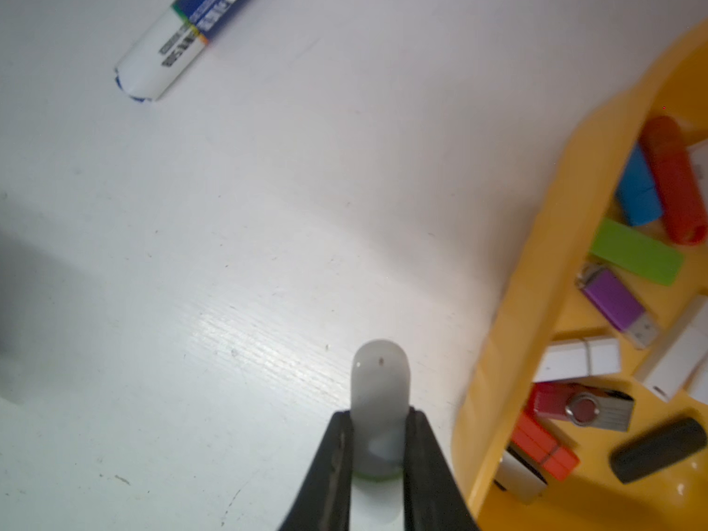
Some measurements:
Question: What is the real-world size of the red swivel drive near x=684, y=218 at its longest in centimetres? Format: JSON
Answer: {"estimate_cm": 6.5}

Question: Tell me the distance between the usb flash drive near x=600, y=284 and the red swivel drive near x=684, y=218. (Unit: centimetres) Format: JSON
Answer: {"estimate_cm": 4.9}

